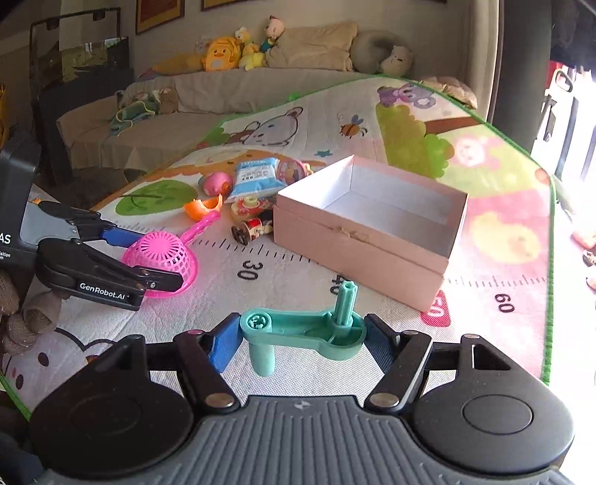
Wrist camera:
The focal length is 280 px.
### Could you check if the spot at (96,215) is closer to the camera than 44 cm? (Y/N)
Y

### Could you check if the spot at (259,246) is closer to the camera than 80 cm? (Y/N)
Y

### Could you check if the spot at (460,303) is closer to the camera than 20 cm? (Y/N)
N

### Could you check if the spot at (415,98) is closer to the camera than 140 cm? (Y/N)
Y

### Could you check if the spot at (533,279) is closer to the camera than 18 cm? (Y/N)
N

